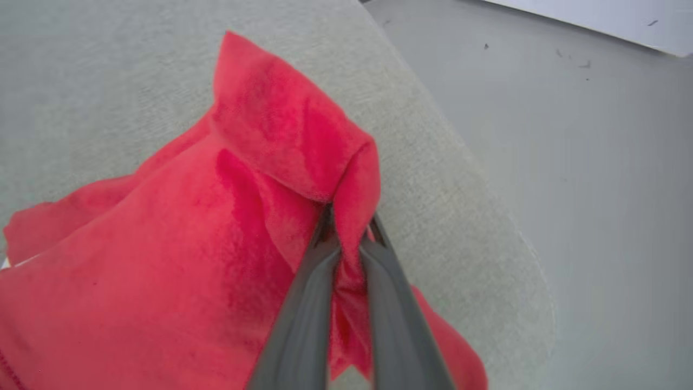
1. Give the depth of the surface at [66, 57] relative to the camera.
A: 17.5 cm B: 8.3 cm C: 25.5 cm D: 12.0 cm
A
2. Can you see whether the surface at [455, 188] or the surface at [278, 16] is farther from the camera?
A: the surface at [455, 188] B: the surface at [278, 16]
B
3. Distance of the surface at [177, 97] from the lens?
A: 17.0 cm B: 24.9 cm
A
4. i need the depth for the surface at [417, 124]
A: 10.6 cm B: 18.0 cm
B
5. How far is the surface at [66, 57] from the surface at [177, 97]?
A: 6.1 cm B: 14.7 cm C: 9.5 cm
C
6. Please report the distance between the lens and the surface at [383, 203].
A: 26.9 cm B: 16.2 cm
B
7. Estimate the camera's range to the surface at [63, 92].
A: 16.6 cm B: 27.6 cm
A
